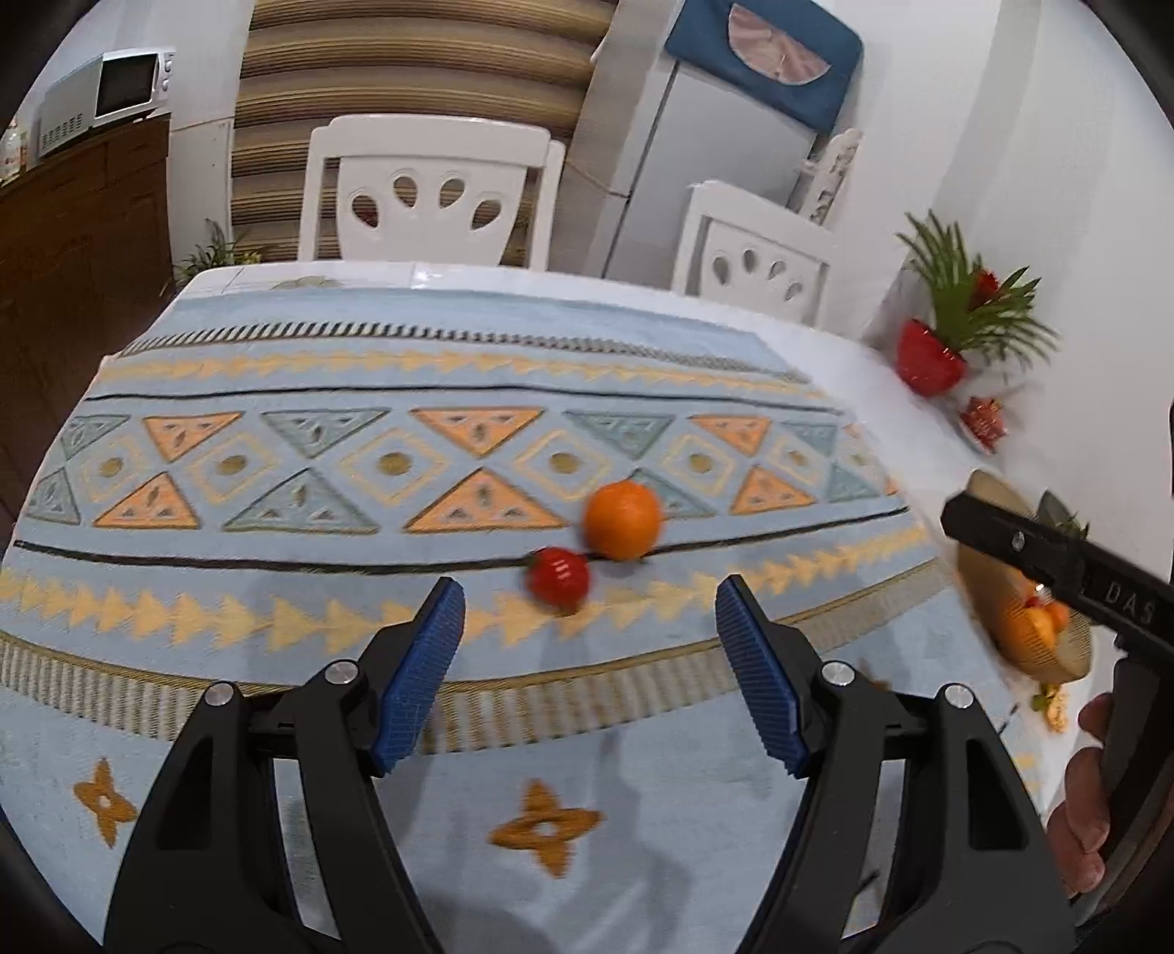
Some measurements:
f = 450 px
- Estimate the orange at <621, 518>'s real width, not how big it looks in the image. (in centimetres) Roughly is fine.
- 4cm
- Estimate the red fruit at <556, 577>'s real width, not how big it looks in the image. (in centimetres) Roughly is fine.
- 3cm
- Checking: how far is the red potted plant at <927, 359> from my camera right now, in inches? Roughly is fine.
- 25in
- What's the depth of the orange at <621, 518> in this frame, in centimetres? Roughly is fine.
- 22cm
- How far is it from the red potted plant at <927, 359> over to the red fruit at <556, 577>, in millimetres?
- 797mm
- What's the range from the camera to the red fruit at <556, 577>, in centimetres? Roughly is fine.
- 20cm
